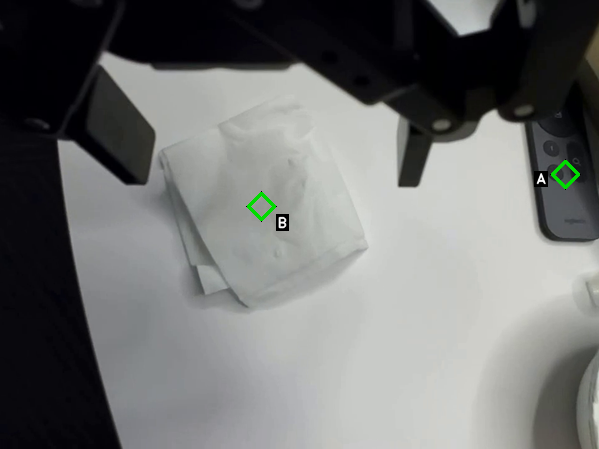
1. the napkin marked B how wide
Probably around 4.1 inches.
